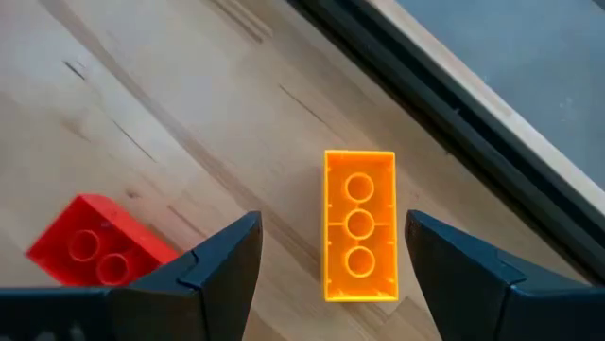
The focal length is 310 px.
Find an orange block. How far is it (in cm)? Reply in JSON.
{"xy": [360, 207], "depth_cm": 13.5}
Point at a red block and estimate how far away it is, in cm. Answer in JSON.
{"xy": [95, 249], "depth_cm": 12.7}
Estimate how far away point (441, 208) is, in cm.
16.0
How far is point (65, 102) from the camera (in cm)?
15.4
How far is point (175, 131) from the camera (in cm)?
15.6
